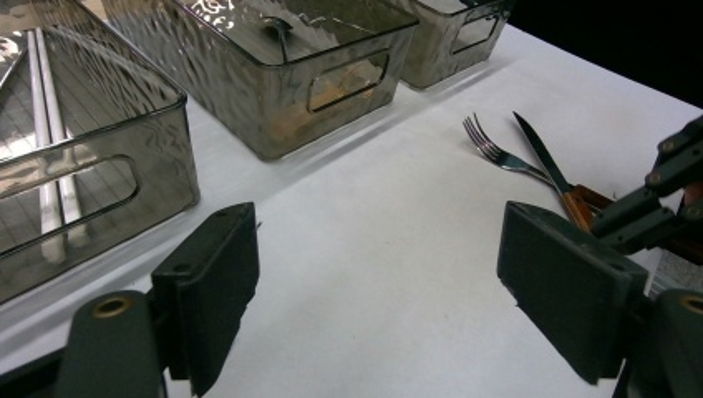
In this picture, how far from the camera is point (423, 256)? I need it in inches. 9.1 in
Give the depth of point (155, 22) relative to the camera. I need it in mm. 277 mm
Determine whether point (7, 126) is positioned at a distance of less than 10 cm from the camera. no
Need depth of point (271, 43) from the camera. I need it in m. 0.373 m
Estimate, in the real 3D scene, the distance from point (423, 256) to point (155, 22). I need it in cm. 26.8 cm
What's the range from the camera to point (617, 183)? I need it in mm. 319 mm
